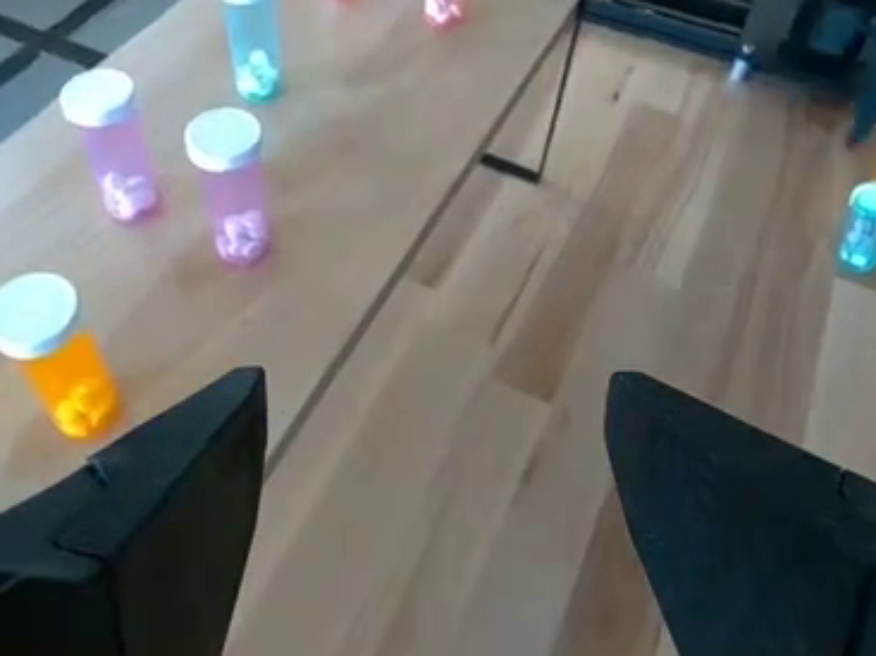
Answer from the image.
What's the remaining forward stroke to the pink bottle at <225, 127> in inches? Return JSON.
=> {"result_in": 7.1}
How far must I push the gripper forward so the fingertips line up with the pink-red bottle at <99, 98> in inches? Return JSON.
=> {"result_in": 7.6}
Operator check: the pink bottle at <225, 127> left or right of TCP? Return JSON.
=> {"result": "left"}
In which direction and by how much should the end effector translate sideways to align with the pink-red bottle at <99, 98> in inches? Return JSON. Positive means right.
=> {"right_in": -4.6}
